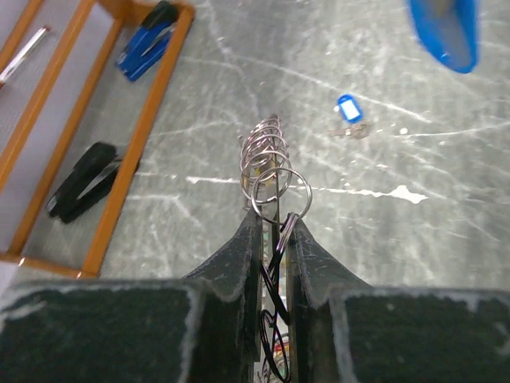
To reach the blue stapler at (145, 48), the silver key would have to move horizontally in the image, toward the left.
Looking at the image, the silver key is positioned relative to the blue stapler in this vertical direction: down.
